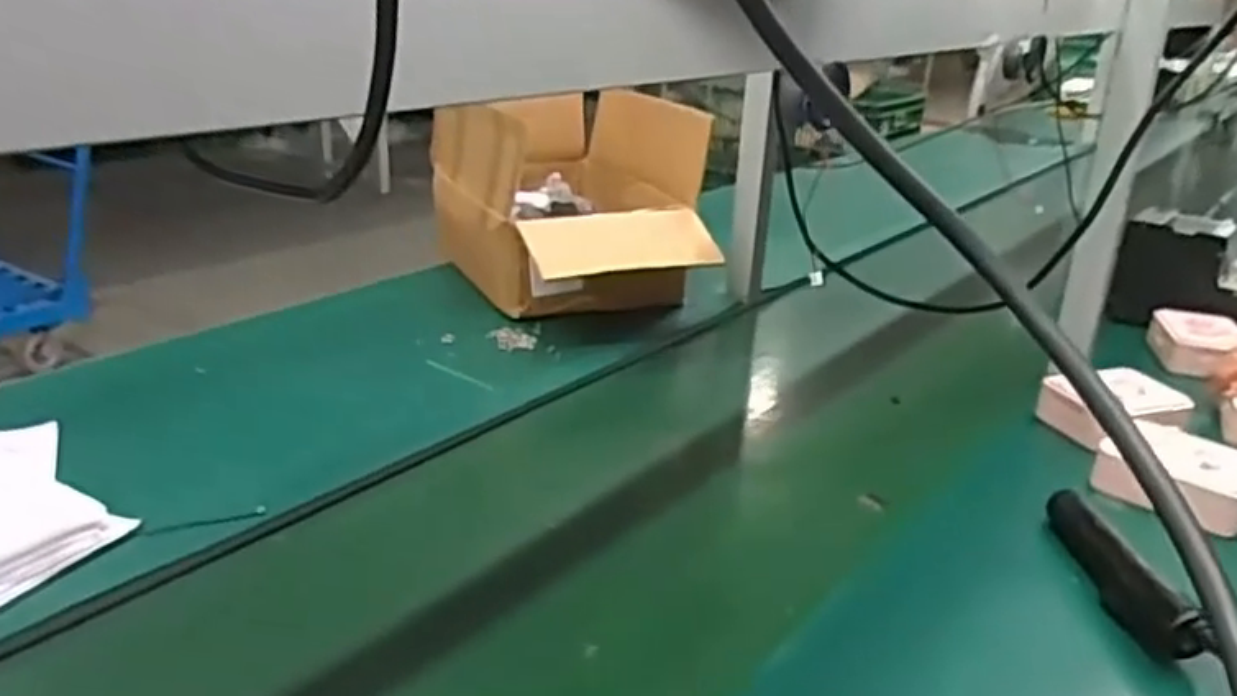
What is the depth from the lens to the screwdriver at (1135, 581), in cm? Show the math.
Opposite edges: (1047, 501), (1200, 654)
Real size across the line of sight ≈ 17.0 cm
Size in the image = √((1200 − 1047)² + (654 − 501)²) = 216 px
Focal length ≈ 1010 px
Depth = focal length × real size / size in the image = 1010 × 17.0 / 216 = 79.5 cm
